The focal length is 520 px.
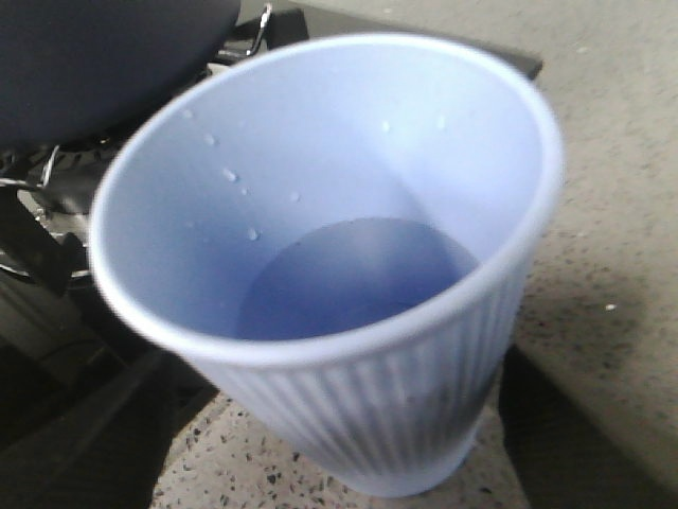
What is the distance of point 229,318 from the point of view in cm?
12.8

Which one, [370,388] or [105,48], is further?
[105,48]

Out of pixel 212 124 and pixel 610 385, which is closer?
pixel 212 124

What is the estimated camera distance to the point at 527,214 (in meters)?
0.076

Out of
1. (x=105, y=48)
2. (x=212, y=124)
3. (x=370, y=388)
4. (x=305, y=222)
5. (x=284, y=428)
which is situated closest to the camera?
(x=370, y=388)

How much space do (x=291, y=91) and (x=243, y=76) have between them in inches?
0.45

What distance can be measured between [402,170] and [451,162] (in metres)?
0.016

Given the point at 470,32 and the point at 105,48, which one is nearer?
the point at 105,48

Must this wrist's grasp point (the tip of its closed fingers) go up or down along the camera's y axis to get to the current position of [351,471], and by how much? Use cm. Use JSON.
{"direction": "down", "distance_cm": 2.0}

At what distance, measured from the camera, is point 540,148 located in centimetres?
8.3

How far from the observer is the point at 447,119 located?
0.369 ft

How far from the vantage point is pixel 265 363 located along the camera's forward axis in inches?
2.60

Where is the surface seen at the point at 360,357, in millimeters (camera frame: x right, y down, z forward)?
(2, 15, 67)

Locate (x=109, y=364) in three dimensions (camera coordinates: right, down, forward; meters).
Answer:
(-0.089, 0.046, 0.200)

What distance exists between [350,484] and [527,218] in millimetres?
100

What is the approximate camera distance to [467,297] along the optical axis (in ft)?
0.220

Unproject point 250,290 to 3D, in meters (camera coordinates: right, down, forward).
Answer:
(-0.025, 0.012, 0.138)

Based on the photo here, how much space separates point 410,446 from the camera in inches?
4.08

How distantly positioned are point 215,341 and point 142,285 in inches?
1.03

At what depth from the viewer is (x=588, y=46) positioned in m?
0.285

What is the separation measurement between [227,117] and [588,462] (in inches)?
3.77

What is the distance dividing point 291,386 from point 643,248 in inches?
6.67

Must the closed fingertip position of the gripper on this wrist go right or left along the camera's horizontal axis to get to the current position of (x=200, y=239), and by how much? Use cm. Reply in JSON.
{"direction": "left", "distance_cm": 3.3}

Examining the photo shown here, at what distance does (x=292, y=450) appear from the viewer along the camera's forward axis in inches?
6.58

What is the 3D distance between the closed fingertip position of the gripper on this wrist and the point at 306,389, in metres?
0.045

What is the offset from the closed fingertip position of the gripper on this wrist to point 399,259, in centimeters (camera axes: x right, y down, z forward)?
(1.5, -2.7, 2.9)

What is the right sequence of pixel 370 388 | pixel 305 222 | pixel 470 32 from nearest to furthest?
1. pixel 370 388
2. pixel 305 222
3. pixel 470 32
